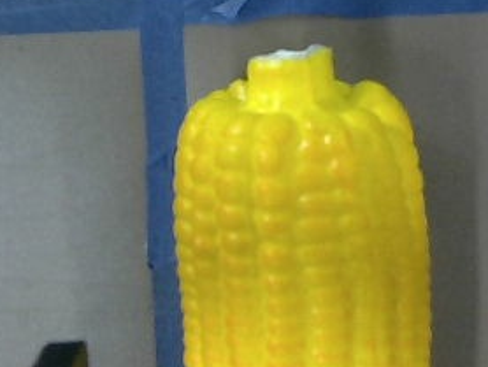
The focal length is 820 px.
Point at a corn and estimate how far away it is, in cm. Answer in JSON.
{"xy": [301, 230], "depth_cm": 14.7}
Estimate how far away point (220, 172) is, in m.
0.153
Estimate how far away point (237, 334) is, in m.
0.152
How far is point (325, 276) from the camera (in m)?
0.148
